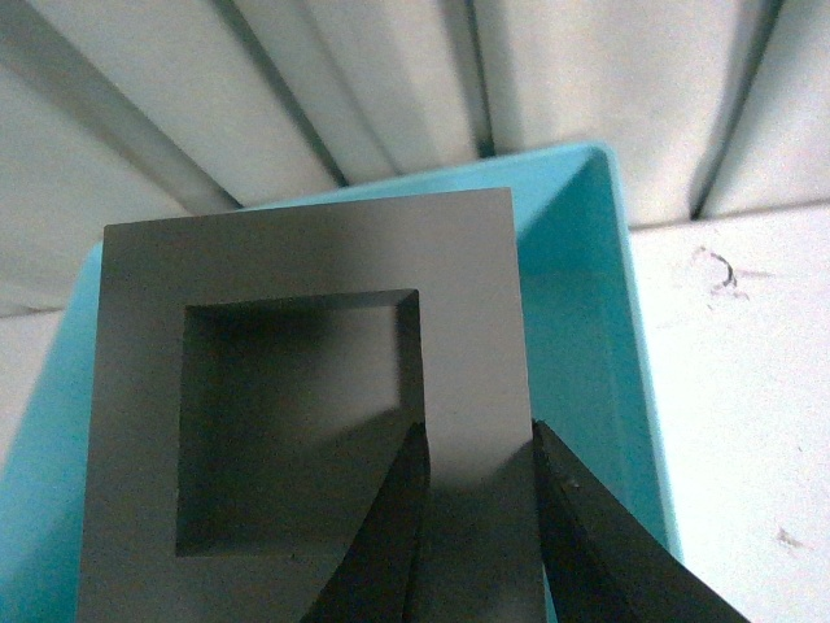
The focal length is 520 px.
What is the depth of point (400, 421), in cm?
10.5
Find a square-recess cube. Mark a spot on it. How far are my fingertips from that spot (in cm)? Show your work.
Where the fingertips would meet: at (456, 434), depth ~ 10.0 cm
Square-recess cube: at (278, 343), depth ~ 11.2 cm
Forward = object depth - fingertip depth = 11.2 - 10.0 = 1.2 cm
Right of the fingertips ~ -3.8 cm
Down from the fingertips ~ -1.7 cm
Straight-line distance = sqrt(forward**2 + right**2 + down**2) = sqrt(1.2**2 + (-3.8)**2 + (-1.7)**2) = 4.3 cm
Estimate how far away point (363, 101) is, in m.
0.23
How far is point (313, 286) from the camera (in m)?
0.10
